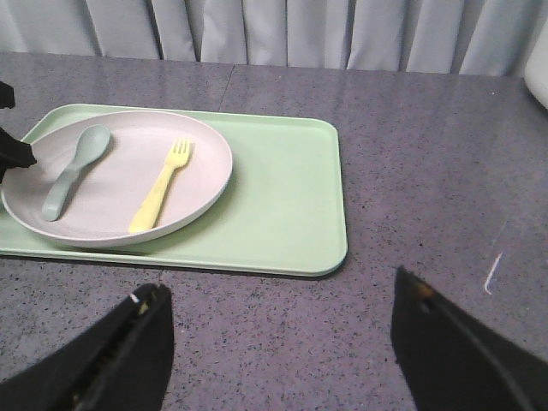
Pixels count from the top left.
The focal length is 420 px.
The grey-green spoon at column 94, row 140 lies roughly 44.3 centimetres from the fingertips.
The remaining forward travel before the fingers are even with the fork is 27.7 centimetres.
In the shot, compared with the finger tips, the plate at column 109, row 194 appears higher.
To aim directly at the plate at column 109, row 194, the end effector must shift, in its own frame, down.
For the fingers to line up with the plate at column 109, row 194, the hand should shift 17.6 centimetres to the left.
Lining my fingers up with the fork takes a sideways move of 12.7 centimetres to the left.
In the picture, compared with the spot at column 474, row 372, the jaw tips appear higher.
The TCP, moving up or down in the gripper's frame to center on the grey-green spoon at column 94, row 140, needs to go 4.3 centimetres down.
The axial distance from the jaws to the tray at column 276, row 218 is 29.1 centimetres.
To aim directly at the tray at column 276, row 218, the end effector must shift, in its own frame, down.
